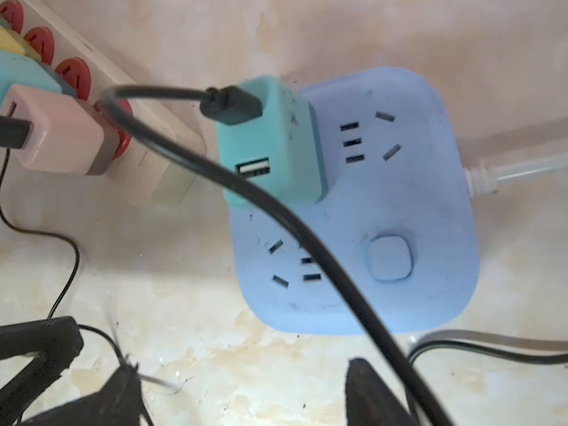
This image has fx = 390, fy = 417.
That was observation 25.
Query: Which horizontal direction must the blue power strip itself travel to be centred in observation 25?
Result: Left.
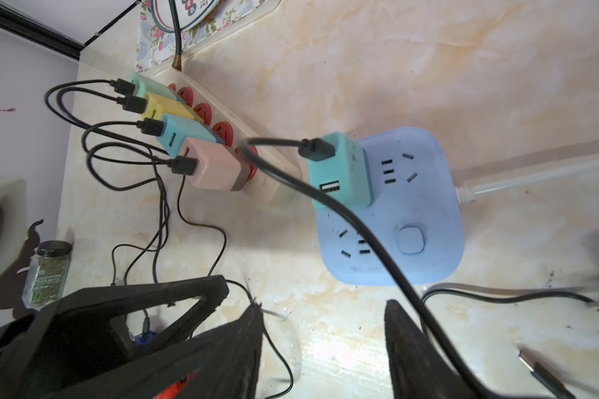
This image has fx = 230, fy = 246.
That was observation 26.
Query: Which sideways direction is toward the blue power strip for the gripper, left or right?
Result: Right.
